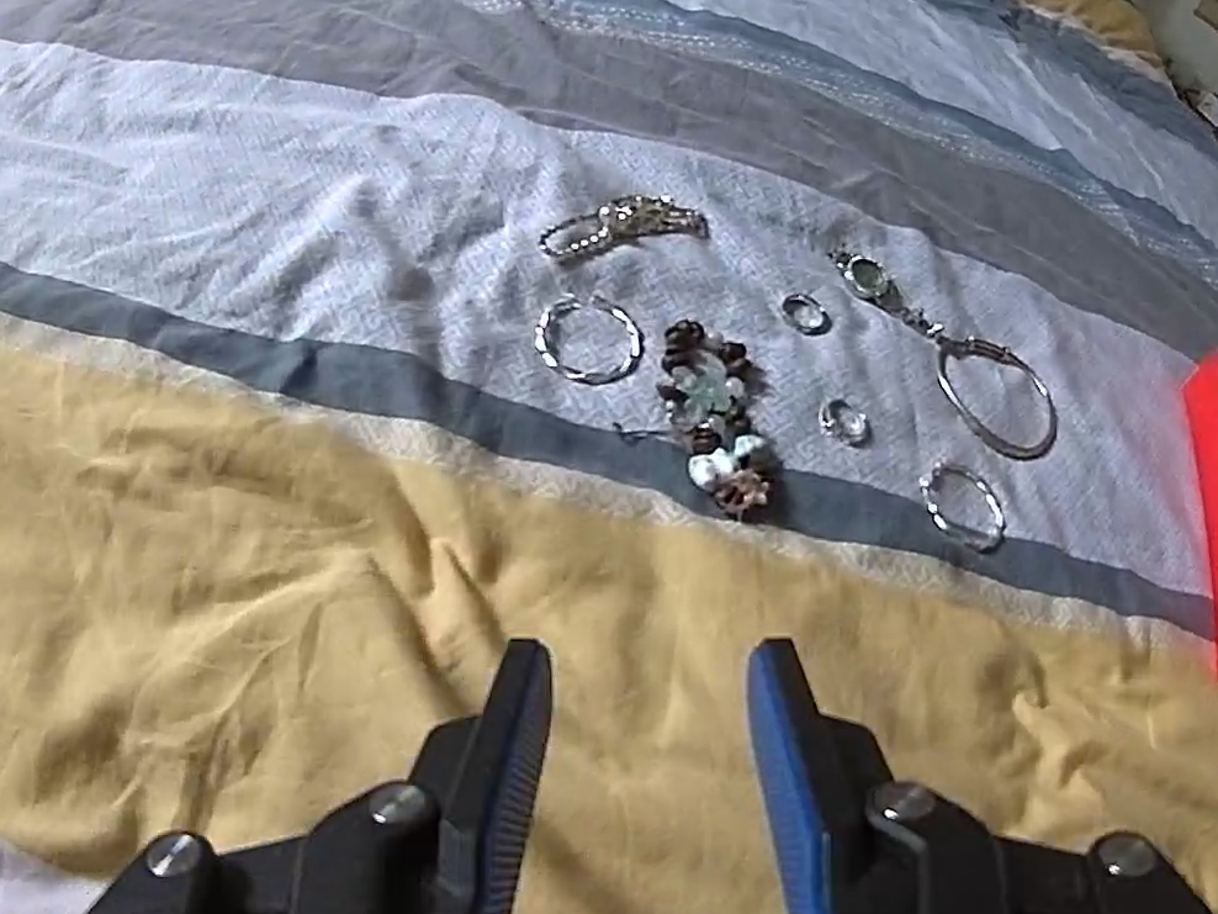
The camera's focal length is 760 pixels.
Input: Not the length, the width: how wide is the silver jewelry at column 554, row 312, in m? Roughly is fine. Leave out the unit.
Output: 0.04
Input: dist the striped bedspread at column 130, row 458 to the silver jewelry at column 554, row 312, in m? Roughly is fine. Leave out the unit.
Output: 0.16
